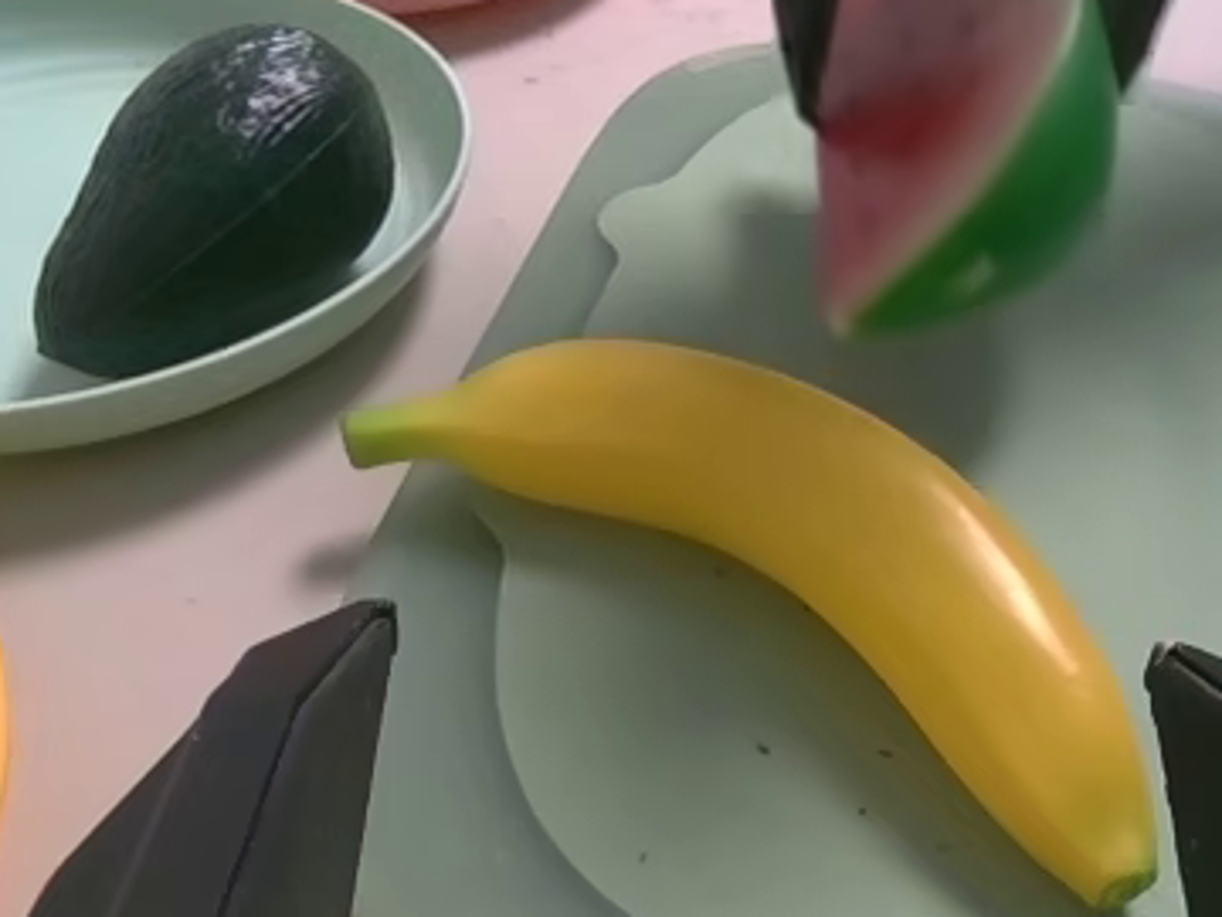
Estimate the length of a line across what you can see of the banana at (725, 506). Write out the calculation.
Real span: about 14.0 cm
Endpoints: (492, 366), (1138, 754)
Span in the image = sqrt((1138 - 492)^2 + (754 - 366)^2) = 754 px
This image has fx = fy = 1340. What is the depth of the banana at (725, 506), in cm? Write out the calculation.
Depth = focal length * real span / span in the image = 1340 * 14.0 / 754 = 24.9 cm
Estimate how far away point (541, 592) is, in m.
0.26
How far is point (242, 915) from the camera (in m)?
0.08
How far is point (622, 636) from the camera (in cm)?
25.4
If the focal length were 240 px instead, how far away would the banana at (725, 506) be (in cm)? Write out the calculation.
Depth = focal length * real span / span in the image = 240 * 14.0 / 754 = 4.5 cm
